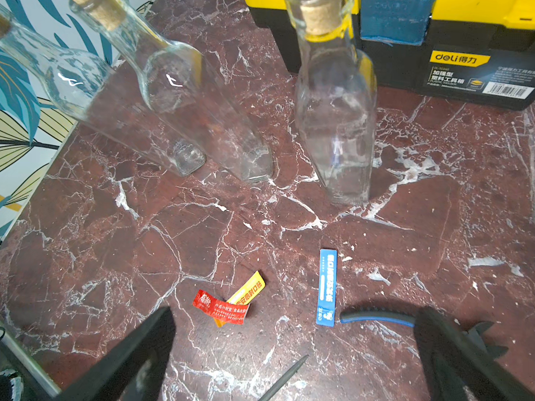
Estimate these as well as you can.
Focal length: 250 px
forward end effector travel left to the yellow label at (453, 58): 23.7 cm
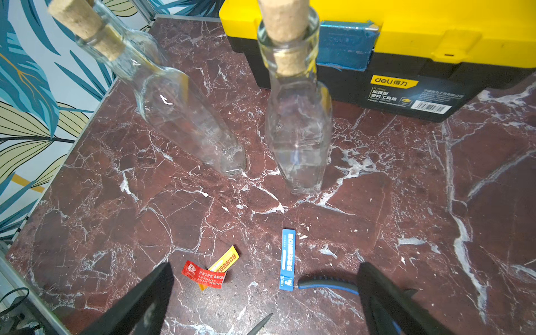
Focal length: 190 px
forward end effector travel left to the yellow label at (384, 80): 22.5 cm
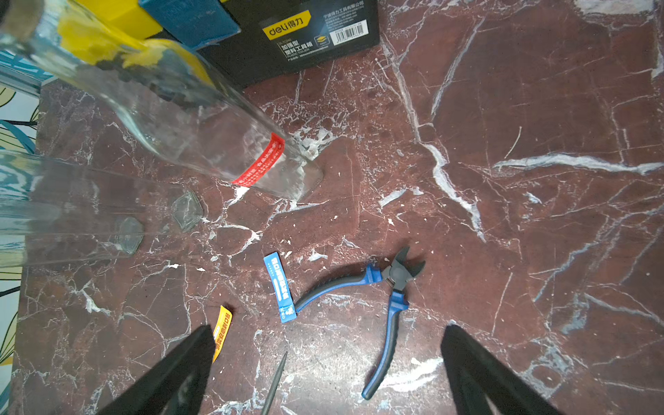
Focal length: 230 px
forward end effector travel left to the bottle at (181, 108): 7.0 cm
